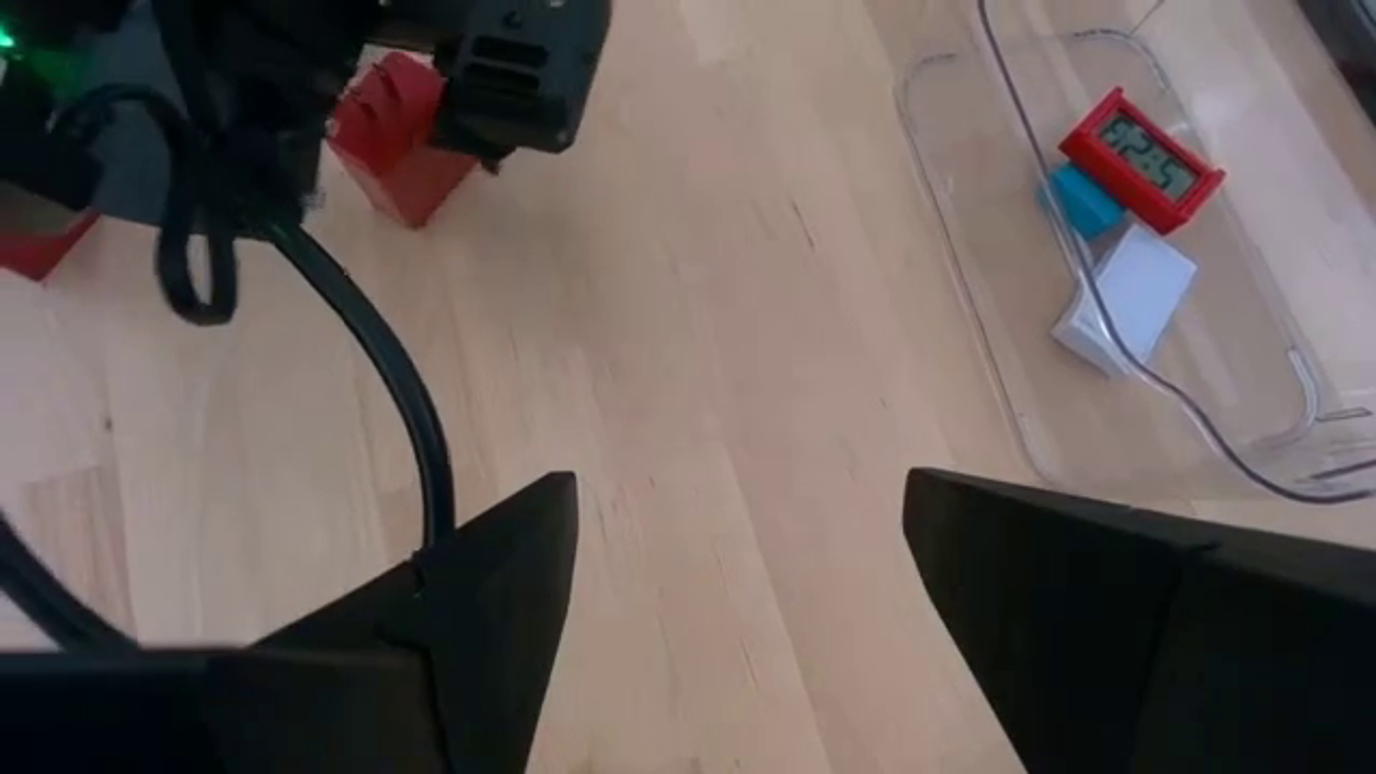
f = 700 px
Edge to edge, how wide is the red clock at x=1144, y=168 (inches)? 1.4
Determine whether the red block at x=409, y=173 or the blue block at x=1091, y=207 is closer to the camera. red block
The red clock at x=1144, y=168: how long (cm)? 6.3
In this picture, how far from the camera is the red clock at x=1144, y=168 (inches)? 12.1
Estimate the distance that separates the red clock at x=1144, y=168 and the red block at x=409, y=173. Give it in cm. 31.6
